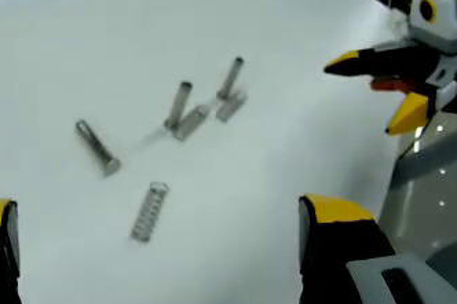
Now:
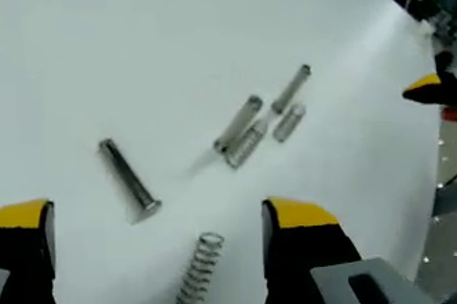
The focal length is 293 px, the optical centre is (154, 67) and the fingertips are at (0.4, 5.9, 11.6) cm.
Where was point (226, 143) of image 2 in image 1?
[173, 122]
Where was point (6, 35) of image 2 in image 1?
[3, 53]
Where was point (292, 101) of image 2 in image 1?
[233, 88]
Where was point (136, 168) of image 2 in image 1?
[104, 140]
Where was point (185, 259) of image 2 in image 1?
[138, 203]
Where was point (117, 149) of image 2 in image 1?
[89, 127]
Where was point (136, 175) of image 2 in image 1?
[102, 143]
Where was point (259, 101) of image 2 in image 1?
[191, 86]
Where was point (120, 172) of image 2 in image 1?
[91, 143]
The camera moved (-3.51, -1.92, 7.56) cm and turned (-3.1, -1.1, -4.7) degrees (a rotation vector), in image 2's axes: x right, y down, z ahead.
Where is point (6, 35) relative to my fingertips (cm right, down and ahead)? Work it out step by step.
In image 1: (3, 53)
Lens distortion: significant, but it mostly cancels in the depth
With the camera's turn undone = (3, 53) rotated by (3.1, 1.1, 4.7) degrees = (12, 25)
Shift in y = 25 - 35 = -10 px
Pixels from centre = 25 - 67 = -42 px
Depth = (focal length * move down - pixels from centre * move ahead) / shift = (293 * (-1.92) - (-42) * 7.56) / (-10) = (-562.56 - (-317.52)) / (-10) = -245.04 / (-10) = 24.5 cm
Right of the camera ≈ -13.7 cm
Down from the camera ≈ -3.0 cm
From the fingertips = (right, down, depth) - fingertips = (-13.7, -3.0, 24.5) - (0.4, 5.9, 11.6) = (-14.1, -8.9, 12.9) cm
Is that point where the fingertips would close? no
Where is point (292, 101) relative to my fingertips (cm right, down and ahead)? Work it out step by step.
In image 1: (233, 88)
Lens distortion: too large to triangulate
Depth by eye ≈ 29.0 cm
Right of the camera ≈ 14.9 cm
Down from the camera ≈ 3.6 cm
From the fingertips = (right, down, depth) - fingertips = (14.9, 3.6, 29.0) - (0.4, 5.9, 11.6) = (14.5, -2.3, 17.4) cm
Is that point where the fingertips would close? no
